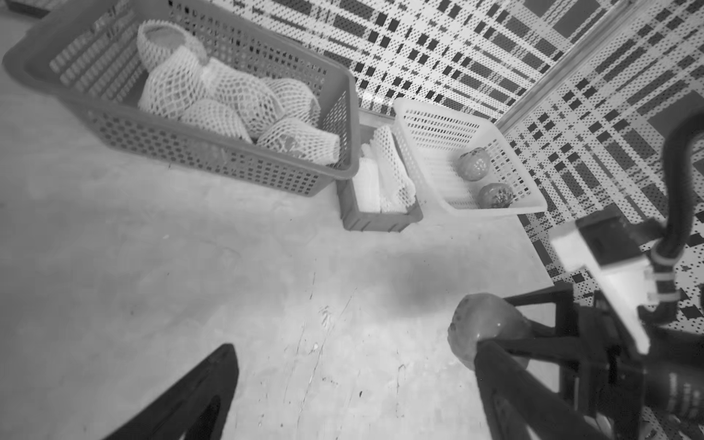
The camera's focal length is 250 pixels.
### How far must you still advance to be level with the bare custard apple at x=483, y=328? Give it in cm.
10.2 centimetres.

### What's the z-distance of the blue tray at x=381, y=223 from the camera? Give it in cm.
40.6 centimetres.

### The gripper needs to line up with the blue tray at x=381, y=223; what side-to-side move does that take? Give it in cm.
4.1 centimetres to the right.

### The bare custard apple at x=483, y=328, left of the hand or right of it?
Right.

